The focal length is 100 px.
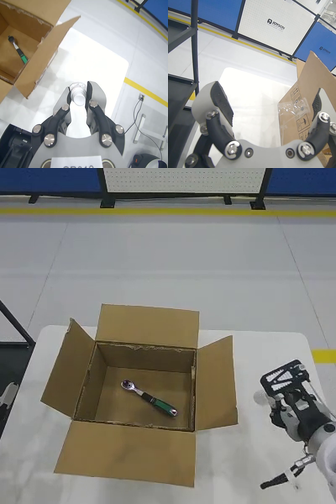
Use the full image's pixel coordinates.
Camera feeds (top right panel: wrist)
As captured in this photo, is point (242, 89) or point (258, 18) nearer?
point (242, 89)

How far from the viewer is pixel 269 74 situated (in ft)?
5.815

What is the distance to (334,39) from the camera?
82.18 inches

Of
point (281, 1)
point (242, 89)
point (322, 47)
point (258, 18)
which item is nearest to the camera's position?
point (242, 89)

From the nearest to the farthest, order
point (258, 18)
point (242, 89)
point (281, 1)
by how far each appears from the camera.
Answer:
point (242, 89)
point (281, 1)
point (258, 18)

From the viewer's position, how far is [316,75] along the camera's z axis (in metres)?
0.234

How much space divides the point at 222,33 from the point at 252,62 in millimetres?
1023

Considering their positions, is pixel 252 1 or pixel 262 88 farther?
pixel 252 1

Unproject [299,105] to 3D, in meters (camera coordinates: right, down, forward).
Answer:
(0.149, 0.068, 0.285)

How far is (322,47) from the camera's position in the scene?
2.263 metres

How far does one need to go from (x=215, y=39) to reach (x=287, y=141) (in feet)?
6.906

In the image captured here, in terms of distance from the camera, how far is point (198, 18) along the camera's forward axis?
208.8 cm

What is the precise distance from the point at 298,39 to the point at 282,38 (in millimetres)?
392

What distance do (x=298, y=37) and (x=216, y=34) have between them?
1.827 metres

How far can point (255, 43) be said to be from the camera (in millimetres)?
2434

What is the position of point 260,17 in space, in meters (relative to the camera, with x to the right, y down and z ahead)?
(0.164, -1.366, 1.957)

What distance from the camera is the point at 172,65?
123.6cm

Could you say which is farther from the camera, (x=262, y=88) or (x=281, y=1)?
(x=281, y=1)

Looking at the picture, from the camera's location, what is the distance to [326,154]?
0.176m

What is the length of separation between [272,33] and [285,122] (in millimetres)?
2255

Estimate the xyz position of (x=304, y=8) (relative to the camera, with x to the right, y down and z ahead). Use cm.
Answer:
(109.6, -161.6, 186.5)

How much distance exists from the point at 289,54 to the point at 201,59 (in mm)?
2043

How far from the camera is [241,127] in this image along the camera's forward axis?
328 millimetres
